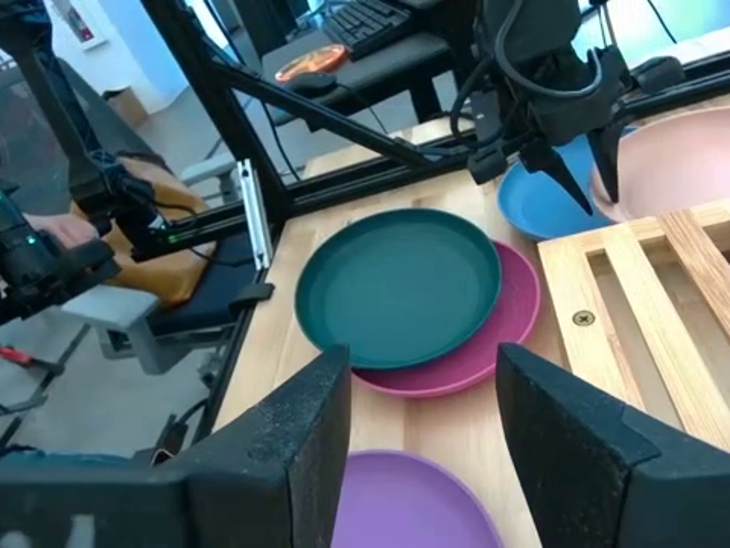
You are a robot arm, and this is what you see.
The gripper's vertical error to the purple plate at x=408, y=504, expressed in its own frame, is 0.214 m down.
Measured at the fingertips, my distance to the pink plate at x=458, y=370 is 0.311 m.
The approach-axis offset between the TCP and the purple plate at x=408, y=504 is 0.171 m.
